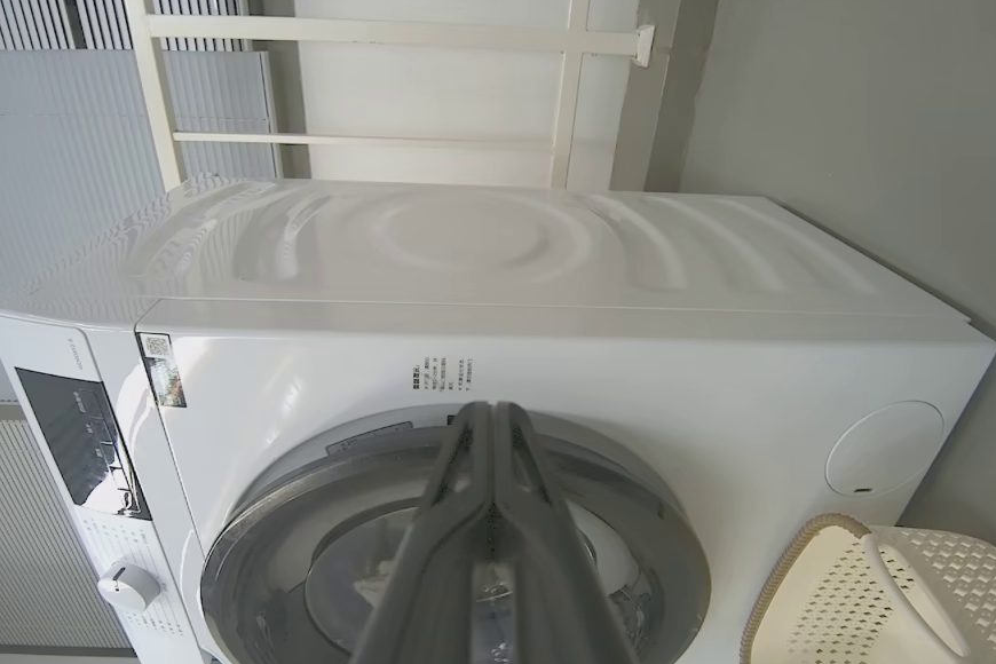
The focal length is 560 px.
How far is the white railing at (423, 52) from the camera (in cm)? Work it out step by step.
Real size ~ 91.7 cm
Endpoints: (135, 52), (649, 52)
Apparent size = 649 - 135 = 514 px
Distance = focal length * real size / apparent size = 560 * 91.7 / 514 = 99.9 cm
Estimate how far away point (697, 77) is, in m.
0.988
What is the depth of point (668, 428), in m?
0.448
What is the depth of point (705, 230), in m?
0.605
